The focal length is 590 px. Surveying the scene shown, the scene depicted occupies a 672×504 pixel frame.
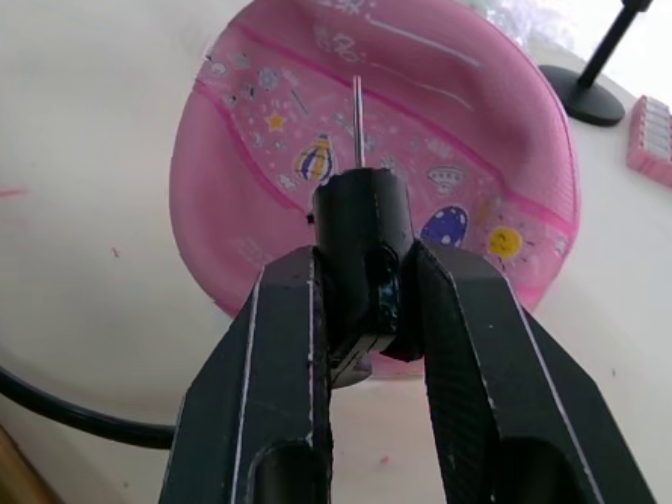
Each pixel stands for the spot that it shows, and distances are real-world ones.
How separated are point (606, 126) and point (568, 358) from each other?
22.75 inches

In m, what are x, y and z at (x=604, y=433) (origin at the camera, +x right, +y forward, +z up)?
(0.028, 0.064, -0.019)

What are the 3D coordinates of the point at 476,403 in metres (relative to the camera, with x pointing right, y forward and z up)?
(0.016, 0.068, -0.017)

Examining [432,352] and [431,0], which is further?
[431,0]

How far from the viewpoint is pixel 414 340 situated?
0.10 metres

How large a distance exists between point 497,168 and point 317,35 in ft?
0.35

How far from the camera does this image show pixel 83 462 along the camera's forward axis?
0.21m

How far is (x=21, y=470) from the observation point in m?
0.18

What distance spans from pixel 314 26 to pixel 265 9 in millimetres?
27

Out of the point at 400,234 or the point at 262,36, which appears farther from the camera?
the point at 262,36

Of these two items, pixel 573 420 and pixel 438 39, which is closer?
pixel 573 420

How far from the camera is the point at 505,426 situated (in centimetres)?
6.2

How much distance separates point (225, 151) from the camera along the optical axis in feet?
0.85

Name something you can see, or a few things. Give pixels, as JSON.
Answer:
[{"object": "needle", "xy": [357, 124]}]

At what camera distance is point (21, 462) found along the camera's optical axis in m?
0.18

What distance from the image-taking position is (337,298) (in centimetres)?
9.8

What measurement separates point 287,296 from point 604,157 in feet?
1.70

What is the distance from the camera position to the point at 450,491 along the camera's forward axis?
7.7cm
